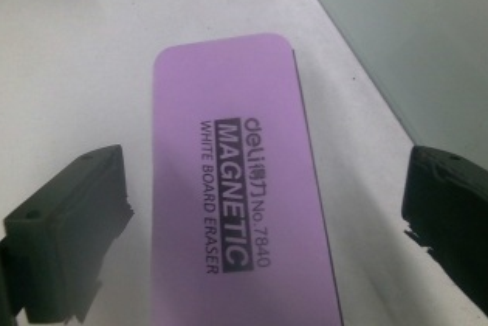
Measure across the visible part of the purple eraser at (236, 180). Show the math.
Actual size ≈ 4.9 cm
Opposite edges: (154, 180), (315, 180)
Size in the image = 315 - 154 = 161 px
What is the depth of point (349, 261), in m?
0.115
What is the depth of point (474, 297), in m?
0.071
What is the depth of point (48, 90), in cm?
15.7
